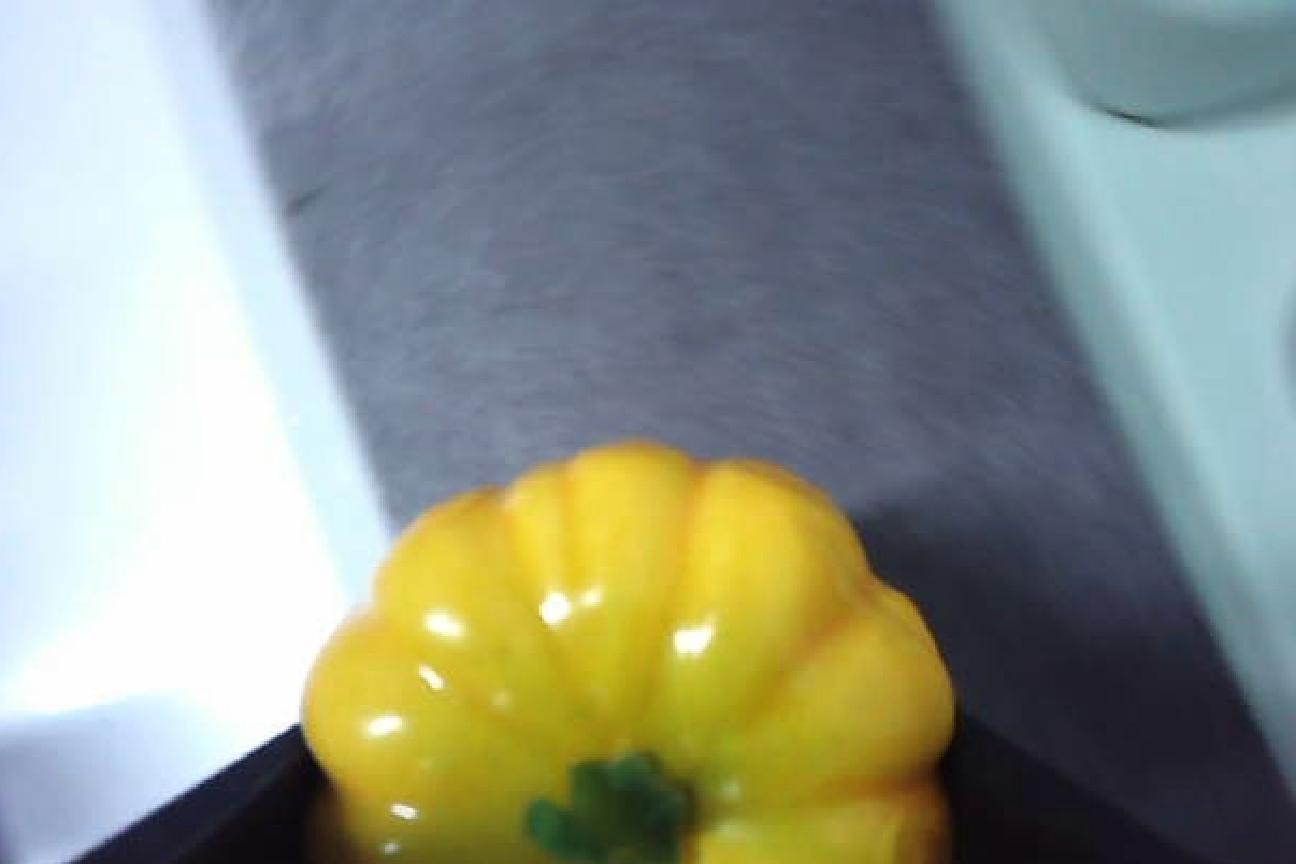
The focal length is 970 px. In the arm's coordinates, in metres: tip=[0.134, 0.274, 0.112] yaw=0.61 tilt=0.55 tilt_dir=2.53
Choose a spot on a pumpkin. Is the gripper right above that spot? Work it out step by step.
Pumpkin: pixel (628, 753)
Where the gripper would land: (633, 745)
Offset right in the picture ≈ 0.003 m
Offset up in the picture ≈ 0.001 m
Picture right, in the arm's axes = (cos(yaw), sin(yaw)) = (cos(0.61), sin(0.61)) = (0.820, 0.573)
Picture up, in the arm's axes = (-sin(yaw), cos(yaw)) = (-0.573, 0.820)
Move = offset right * picture right + offset up * picture up = 0.003 * (0.820, 0.573) + 0.001 * (-0.573, 0.820) = (0.002, 0.003) m
New position = tip + move = (0.134, 0.274) + (0.002, 0.003) = (0.136, 0.277) m
Distance to move = sqrt(0.002^2 + 0.003^2) = 0.004 m
Lined up (within 0.02 m)? 0.004 < 0.02, so yes
